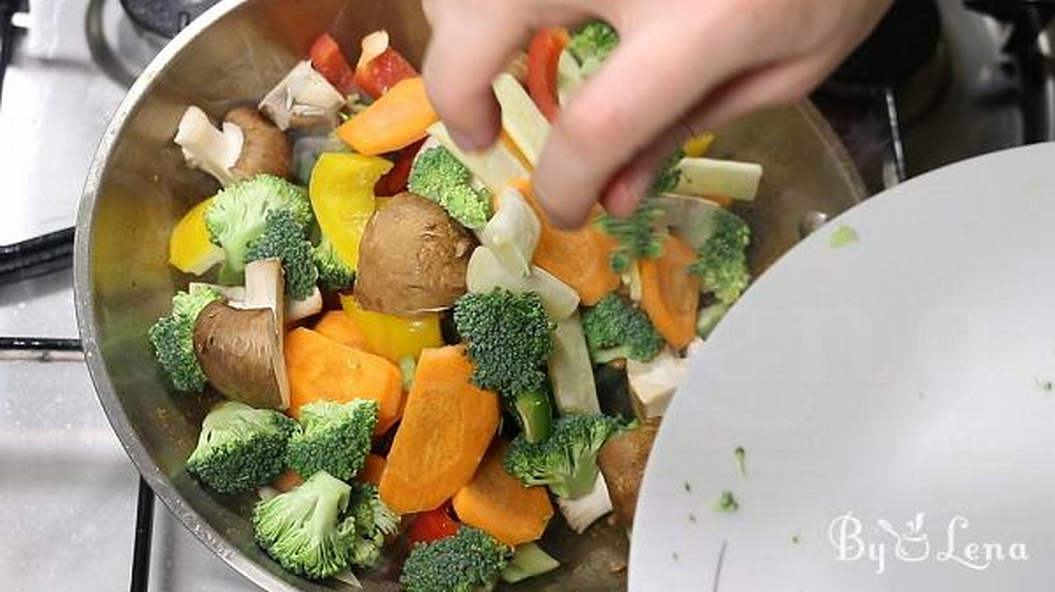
| length of the carrot slice seen at <438, 434> | 5.9 centimeters |
| the carrot slice seen at <438, 434> width | 3.1 centimeters |
| the brown mushroom seen at <247, 341> longest visible dimension | 4.7 centimeters |
